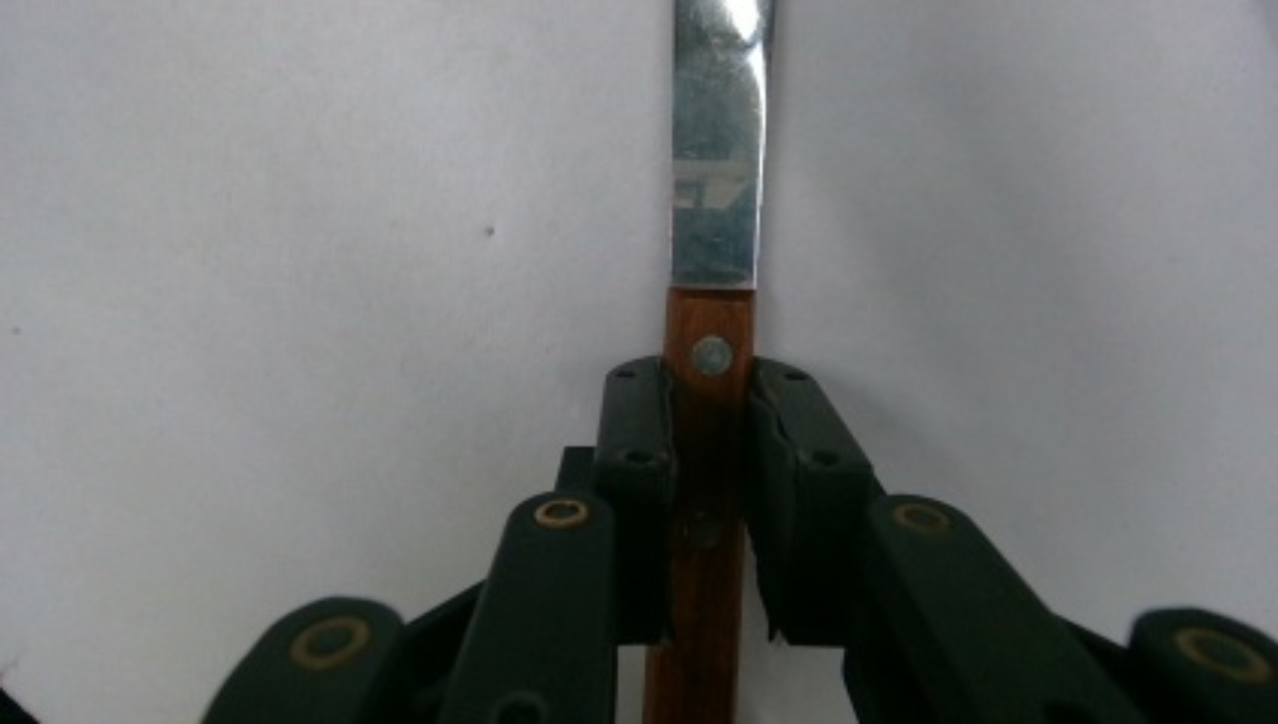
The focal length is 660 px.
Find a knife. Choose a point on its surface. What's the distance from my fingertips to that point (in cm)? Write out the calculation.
Where the fingertips would meet: pixel (690, 400), depth ~ 11.2 cm
Knife: pixel (721, 73), depth ~ 8.2 cm
Ahead = object depth - fingertip depth = 8.2 - 11.2 = -3.0 cm
Right of the fingertips ~ 0.2 cm
Down from the fingertips ~ -4.3 cm
Distance = sqrt(ahead**2 + right**2 + down**2) = sqrt((-3.0)**2 + 0.2**2 + (-4.3)**2) = 5.2 cm
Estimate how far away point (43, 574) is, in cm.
11.2
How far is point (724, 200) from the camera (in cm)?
8.5
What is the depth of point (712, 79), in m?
0.083
